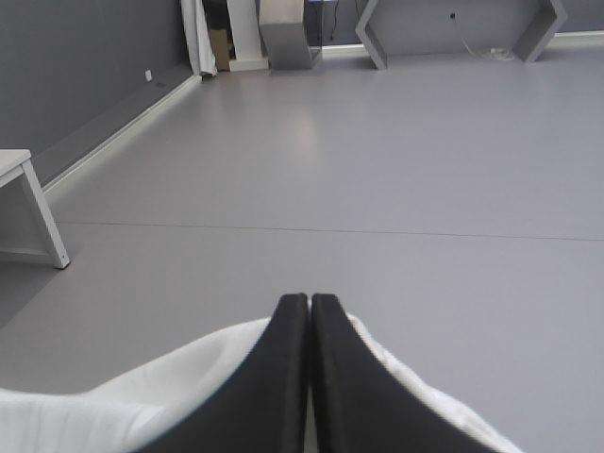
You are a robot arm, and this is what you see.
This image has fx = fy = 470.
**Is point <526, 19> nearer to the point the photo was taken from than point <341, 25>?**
Yep

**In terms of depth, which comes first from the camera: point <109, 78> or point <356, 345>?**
It looks like point <356, 345> is nearer.

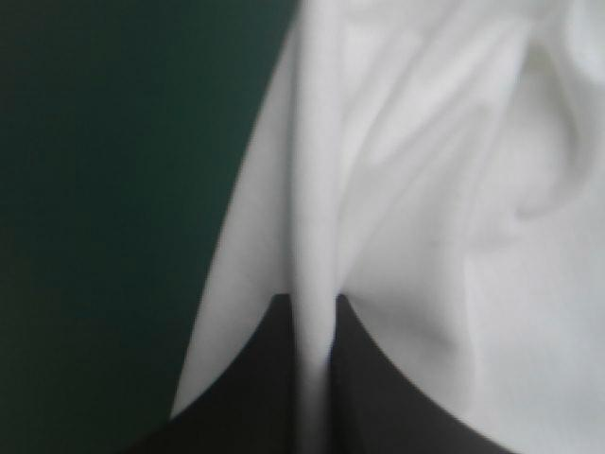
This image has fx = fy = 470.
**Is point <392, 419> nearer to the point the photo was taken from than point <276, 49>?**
Yep

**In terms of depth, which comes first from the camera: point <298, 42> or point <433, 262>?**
It looks like point <433, 262> is nearer.

